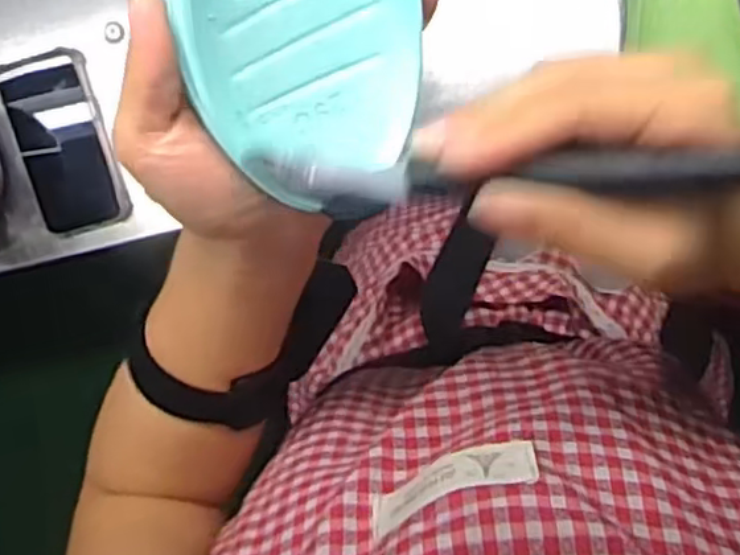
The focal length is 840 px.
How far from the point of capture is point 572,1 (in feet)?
2.36

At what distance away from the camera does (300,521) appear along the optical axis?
331 mm

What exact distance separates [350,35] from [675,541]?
8.02 inches

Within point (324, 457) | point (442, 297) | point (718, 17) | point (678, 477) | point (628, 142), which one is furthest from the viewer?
point (718, 17)

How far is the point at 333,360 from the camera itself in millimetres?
579

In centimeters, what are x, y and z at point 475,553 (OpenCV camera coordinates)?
(3.5, 9.1, 27.5)

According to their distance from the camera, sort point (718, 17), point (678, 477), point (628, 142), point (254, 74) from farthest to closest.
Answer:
point (718, 17) → point (678, 477) → point (254, 74) → point (628, 142)

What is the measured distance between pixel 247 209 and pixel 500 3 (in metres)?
0.50

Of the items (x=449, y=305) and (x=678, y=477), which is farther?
(x=449, y=305)

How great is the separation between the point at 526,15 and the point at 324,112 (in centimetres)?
49.4

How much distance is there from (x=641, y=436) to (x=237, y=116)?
7.67 inches

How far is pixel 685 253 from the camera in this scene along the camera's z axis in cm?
24.5

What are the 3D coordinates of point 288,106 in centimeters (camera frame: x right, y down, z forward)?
(-2.8, -5.9, 28.8)

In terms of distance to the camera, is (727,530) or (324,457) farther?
(324,457)

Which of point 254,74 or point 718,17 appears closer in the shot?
point 254,74

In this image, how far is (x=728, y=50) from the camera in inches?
25.47

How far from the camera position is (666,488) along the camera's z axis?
300 millimetres

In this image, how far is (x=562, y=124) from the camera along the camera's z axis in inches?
9.11

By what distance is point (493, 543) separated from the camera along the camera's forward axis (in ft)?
0.91

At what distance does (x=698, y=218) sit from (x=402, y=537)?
146 mm

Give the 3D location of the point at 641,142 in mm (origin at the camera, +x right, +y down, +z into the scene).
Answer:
(76, -38, 232)

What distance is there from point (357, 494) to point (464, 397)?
73 mm

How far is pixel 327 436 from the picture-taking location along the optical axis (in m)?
0.39
